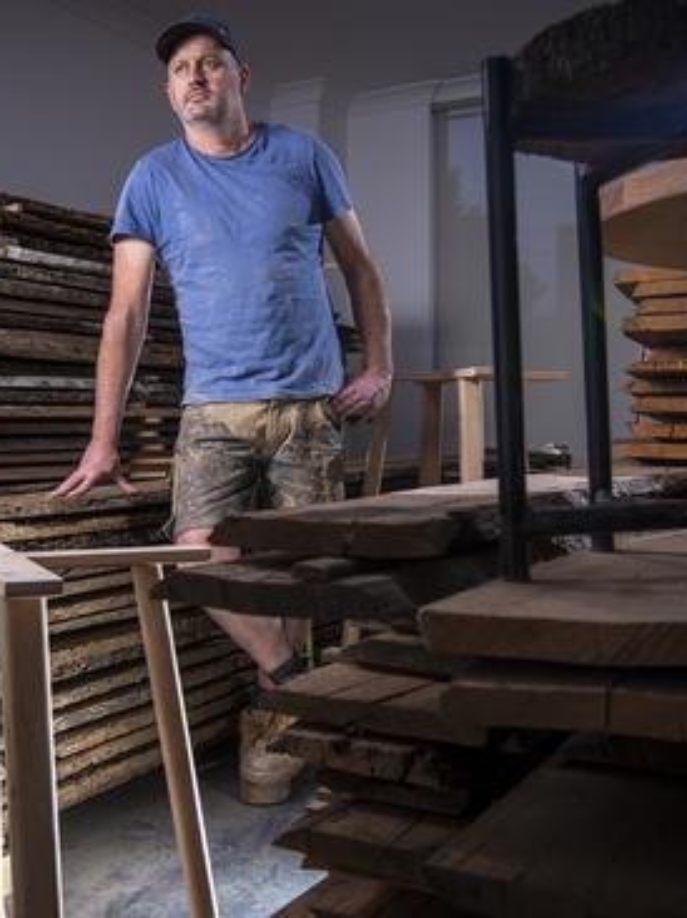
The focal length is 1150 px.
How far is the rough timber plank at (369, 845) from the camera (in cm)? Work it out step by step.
Endpoints: (277, 844), (461, 825)
Real size ≈ 21.2 cm
Size in pixels = √((461 - 277)² + (844 - 825)²) = 185 px
Depth = focal length × real size / size in pixels = 1150 × 21.2 / 185 = 131.8 cm
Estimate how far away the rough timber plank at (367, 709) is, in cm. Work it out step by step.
Endpoints: (269, 697), (490, 730)
Real size ≈ 27.0 cm
Size in pixels = √((490 - 269)² + (730 - 697)²) = 223 px
Depth = focal length × real size / size in pixels = 1150 × 27.0 / 223 = 139.2 cm
